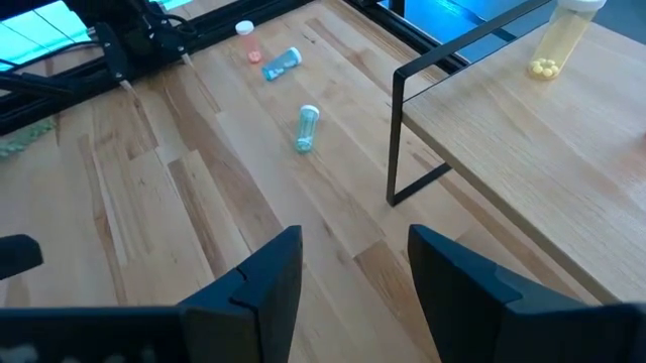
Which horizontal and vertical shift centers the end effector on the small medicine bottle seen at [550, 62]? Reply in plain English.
For a straight-on approach to the small medicine bottle seen at [550, 62], shift the end effector 15.7 cm to the right and 5.4 cm up.
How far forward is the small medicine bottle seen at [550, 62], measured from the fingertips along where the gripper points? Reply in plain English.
The approach-axis offset between the TCP and the small medicine bottle seen at [550, 62] is 16.9 cm.
